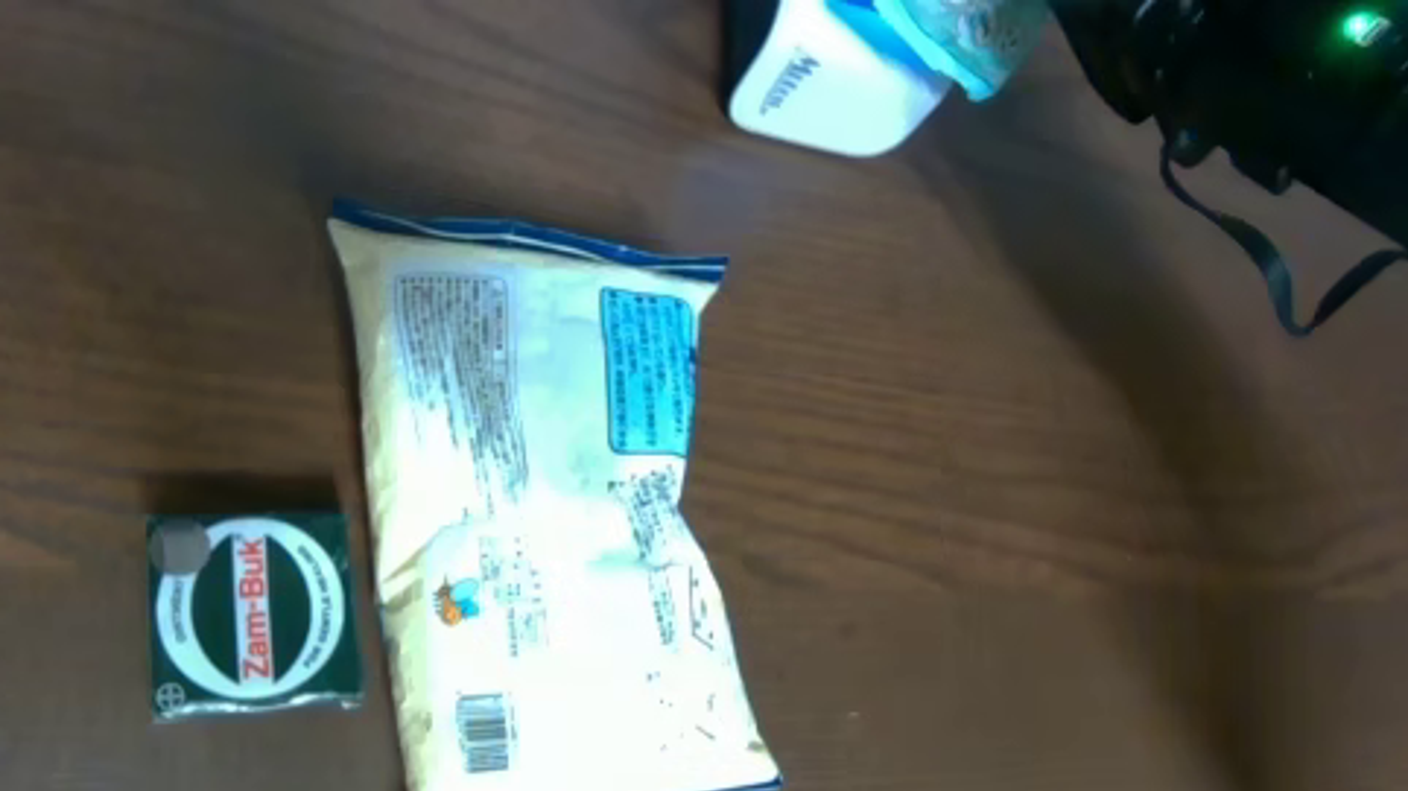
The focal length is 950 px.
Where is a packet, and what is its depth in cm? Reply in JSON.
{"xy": [571, 696], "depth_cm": 30.3}
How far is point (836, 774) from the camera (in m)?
0.383
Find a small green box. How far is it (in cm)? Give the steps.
Location: (252, 570)
Endpoints: (153, 618), (351, 611)
Size in pixels = √((351 - 153)² + (618 - 611)²) = 198 px
Real size ≈ 5.9 cm
Distance = focal length · real size / size in pixels = 950 · 5.9 / 198 = 28.3 cm
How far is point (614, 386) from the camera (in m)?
0.297
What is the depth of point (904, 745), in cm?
39.6
